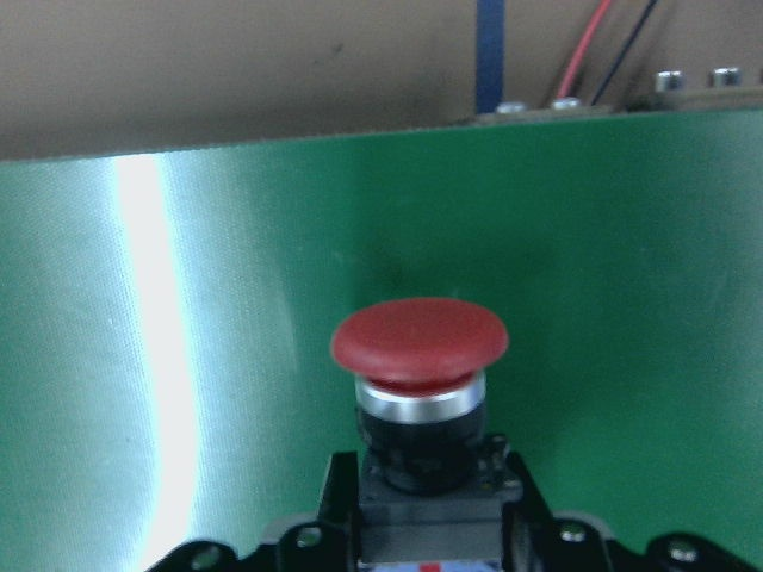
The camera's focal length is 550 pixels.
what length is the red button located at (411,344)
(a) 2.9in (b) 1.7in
b
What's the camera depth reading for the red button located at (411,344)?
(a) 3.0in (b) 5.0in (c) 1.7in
b
